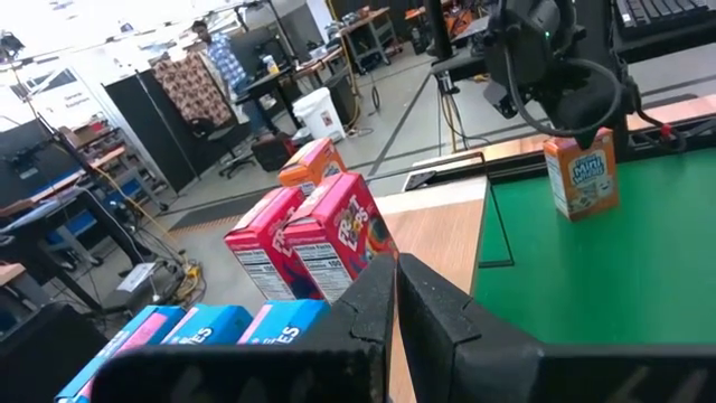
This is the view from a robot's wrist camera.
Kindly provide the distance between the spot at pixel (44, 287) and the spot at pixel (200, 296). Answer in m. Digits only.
1.431
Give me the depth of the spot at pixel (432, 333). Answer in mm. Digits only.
69
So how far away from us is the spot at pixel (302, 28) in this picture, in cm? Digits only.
511.7
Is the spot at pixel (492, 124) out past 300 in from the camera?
no
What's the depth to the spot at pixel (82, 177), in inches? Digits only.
108.7
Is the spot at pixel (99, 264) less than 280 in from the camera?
yes
